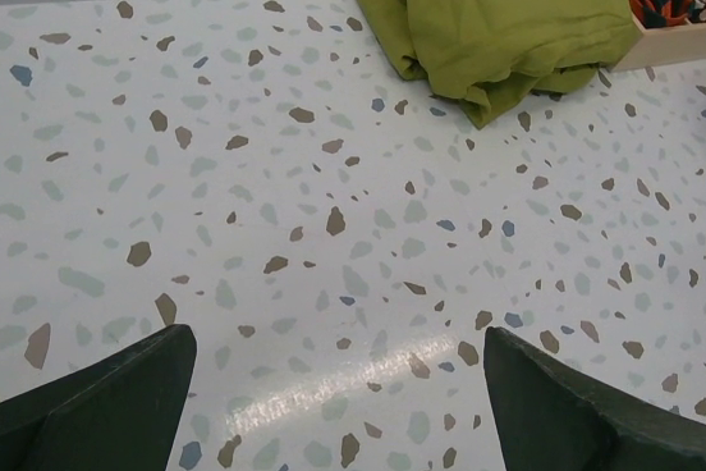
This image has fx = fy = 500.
The scene depth at the cloth @ column 498, row 23 is 394 mm.
The off-center distance of the cloth @ column 498, row 23 from the gripper centerline is 116 mm right.
